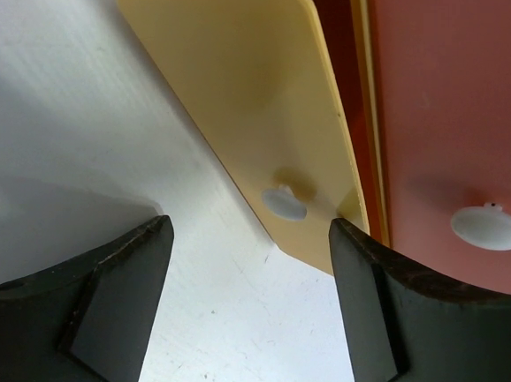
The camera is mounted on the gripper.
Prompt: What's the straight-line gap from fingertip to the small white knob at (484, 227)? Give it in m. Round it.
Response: Around 0.09 meters to the small white knob at (484, 227).

